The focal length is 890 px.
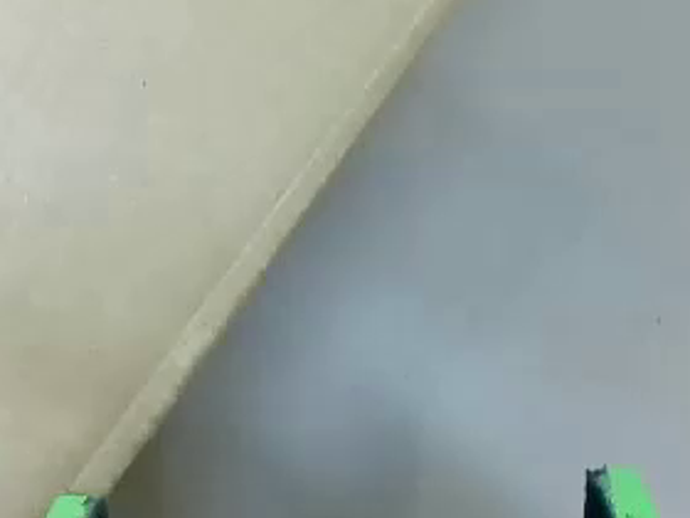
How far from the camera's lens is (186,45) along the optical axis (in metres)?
0.147

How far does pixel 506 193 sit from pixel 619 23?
0.260 feet

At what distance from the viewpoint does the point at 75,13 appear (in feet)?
0.454

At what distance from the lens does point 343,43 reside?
0.525 ft

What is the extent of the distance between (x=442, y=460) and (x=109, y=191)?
0.157m

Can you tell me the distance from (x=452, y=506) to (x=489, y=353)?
48mm

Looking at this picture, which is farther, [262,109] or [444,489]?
[444,489]

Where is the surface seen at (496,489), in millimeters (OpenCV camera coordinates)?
(47, 71, 267)

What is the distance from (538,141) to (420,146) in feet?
0.133

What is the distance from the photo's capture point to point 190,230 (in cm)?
15.0

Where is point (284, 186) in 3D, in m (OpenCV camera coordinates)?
(-0.011, -0.013, 0.157)

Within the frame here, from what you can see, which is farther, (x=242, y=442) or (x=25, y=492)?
(x=242, y=442)

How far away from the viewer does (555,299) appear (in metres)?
0.279

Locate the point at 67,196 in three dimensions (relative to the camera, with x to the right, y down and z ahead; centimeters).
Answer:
(-4.5, -1.0, 14.0)

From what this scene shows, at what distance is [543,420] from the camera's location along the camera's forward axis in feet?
0.894

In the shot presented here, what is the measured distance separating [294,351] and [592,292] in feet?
0.323

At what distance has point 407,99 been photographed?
27.9 cm

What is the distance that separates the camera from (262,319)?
0.261 meters

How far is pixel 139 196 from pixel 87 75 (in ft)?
0.072

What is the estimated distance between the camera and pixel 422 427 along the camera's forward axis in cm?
26.6

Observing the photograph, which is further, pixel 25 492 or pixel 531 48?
pixel 531 48
